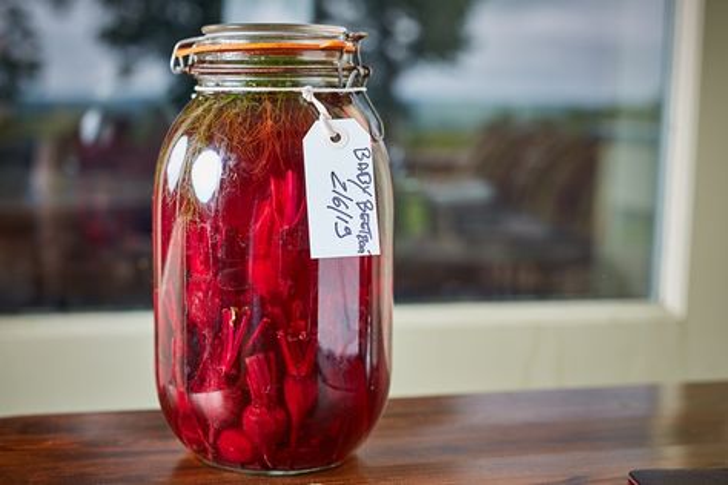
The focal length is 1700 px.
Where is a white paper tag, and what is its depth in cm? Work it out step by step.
Pixel: (340, 191)
Opposite edges: (335, 120), (346, 255)
Span in the image = √((346 - 335)² + (255 - 120)²) = 135 px
Real span ≈ 7.8 cm
Distance from the camera = focal length × real span / span in the image = 1700 × 7.8 / 135 = 98.2 cm
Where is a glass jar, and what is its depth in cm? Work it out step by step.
Pixel: (255, 261)
Opposite edges: (258, 25), (274, 473)
Span in the image = √((274 - 258)² + (473 - 25)²) = 448 px
Real span ≈ 25.9 cm
Distance from the camera = focal length × real span / span in the image = 1700 × 25.9 / 448 = 98.3 cm
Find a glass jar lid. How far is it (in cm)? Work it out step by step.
Pixel: (264, 42)
Opposite edges: (174, 48), (364, 36)
Span in the image = √((364 - 174)² + (48 - 36)²) = 190 px
Real span ≈ 11.0 cm
Distance from the camera = focal length × real span / span in the image = 1700 × 11.0 / 190 = 98.4 cm
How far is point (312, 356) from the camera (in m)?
0.975
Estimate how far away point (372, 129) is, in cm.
101.3
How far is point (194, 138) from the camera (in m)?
0.990
